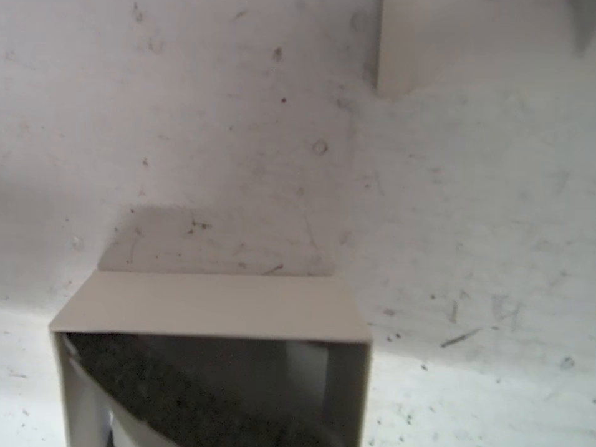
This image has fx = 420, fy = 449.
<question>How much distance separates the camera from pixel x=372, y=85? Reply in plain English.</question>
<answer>Seen from the camera, pixel x=372, y=85 lies at a depth of 11.5 cm.</answer>
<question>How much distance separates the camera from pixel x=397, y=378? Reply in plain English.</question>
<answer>Seen from the camera, pixel x=397, y=378 lies at a depth of 13.8 cm.</answer>
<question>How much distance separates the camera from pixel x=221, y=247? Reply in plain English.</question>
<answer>Seen from the camera, pixel x=221, y=247 lies at a depth of 11.9 cm.</answer>
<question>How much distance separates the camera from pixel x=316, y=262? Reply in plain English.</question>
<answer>Seen from the camera, pixel x=316, y=262 lies at a depth of 12.4 cm.</answer>
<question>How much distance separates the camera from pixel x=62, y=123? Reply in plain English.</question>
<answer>Seen from the camera, pixel x=62, y=123 lies at a depth of 10.3 cm.</answer>
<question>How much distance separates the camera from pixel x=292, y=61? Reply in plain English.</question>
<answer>Seen from the camera, pixel x=292, y=61 lies at a depth of 11.0 cm.</answer>
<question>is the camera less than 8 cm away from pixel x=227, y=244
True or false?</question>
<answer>false</answer>
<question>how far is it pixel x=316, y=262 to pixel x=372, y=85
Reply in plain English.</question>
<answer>A straight line from pixel x=316, y=262 to pixel x=372, y=85 would be 4.5 cm long.</answer>
